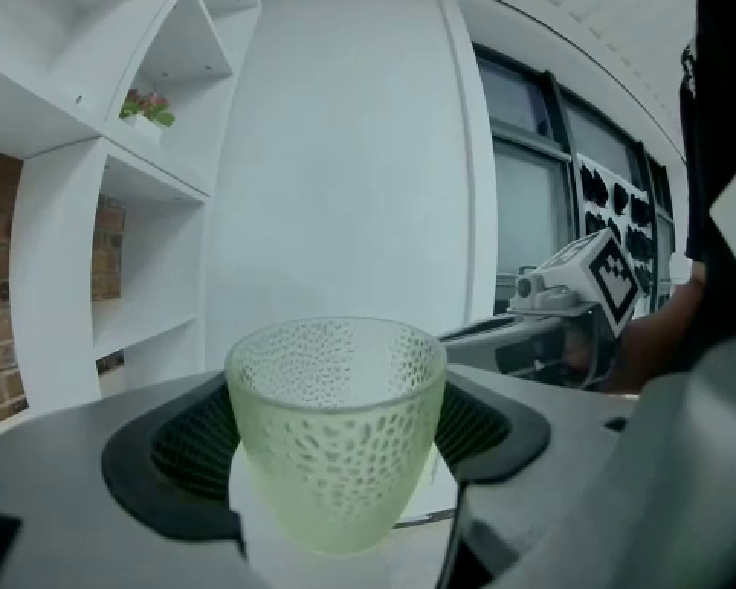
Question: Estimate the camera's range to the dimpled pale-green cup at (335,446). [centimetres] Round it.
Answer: approx. 5 centimeters

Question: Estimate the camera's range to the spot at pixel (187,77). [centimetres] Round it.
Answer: approx. 29 centimeters

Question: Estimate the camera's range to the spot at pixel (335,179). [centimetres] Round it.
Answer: approx. 59 centimeters

